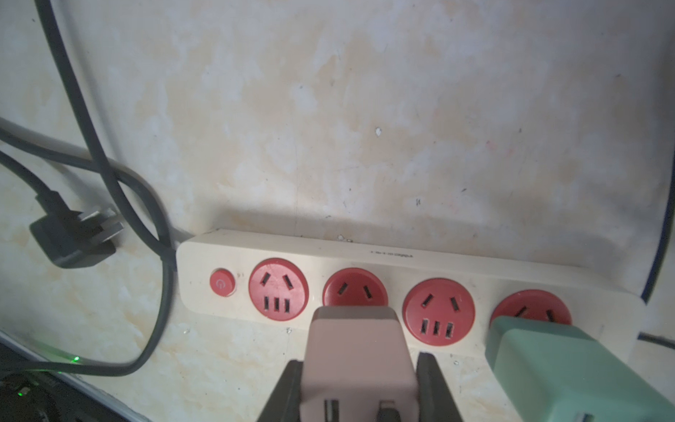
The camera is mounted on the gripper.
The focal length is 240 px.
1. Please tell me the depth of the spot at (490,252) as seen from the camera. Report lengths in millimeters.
145 millimeters
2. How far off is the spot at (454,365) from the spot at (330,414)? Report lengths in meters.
0.129 meters
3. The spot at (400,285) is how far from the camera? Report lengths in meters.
0.128 meters
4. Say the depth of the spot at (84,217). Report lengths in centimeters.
16.6 centimeters
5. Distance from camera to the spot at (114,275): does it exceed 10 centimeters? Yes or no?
Yes
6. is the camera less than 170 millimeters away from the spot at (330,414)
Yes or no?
Yes
